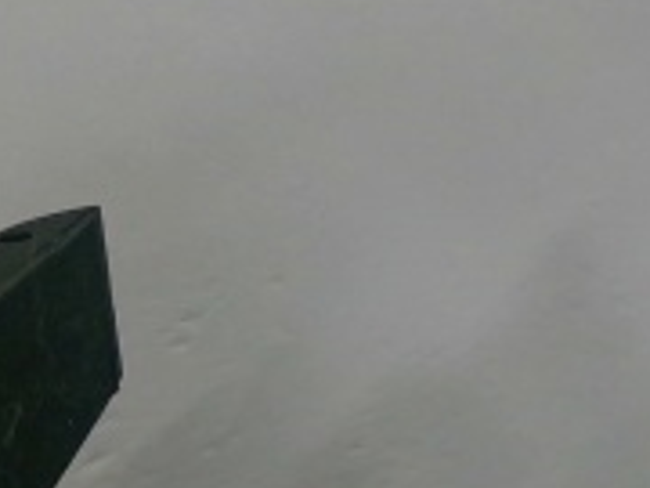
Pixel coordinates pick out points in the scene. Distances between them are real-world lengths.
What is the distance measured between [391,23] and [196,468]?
0.336 feet

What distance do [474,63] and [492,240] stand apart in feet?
0.145

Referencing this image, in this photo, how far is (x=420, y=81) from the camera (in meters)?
0.162

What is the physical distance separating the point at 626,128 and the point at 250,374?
0.092 meters

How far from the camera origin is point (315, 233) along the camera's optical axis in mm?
142

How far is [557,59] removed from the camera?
0.167 m

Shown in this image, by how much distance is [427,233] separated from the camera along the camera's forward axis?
0.143 m

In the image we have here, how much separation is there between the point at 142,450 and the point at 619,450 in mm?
75

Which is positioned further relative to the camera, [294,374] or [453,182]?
[453,182]

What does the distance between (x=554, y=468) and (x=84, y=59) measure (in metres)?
0.119

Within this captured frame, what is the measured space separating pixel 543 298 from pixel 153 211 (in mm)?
72

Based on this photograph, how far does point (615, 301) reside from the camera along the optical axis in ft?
0.448

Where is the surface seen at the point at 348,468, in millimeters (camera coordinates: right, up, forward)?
(4, -35, 120)

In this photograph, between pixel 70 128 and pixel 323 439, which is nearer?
pixel 323 439

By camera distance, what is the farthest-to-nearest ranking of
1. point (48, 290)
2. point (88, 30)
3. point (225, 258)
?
1. point (88, 30)
2. point (225, 258)
3. point (48, 290)

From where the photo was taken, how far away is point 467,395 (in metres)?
0.127

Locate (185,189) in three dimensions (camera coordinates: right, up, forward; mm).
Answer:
(-25, 10, 147)

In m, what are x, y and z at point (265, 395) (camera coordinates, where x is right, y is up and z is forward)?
(-0.009, -0.024, 0.126)

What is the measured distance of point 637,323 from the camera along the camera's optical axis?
0.441 feet

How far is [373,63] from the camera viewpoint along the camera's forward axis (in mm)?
165

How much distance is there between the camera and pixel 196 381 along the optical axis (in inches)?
5.00

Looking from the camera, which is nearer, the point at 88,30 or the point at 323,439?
the point at 323,439

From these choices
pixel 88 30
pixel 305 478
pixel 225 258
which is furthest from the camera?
pixel 88 30
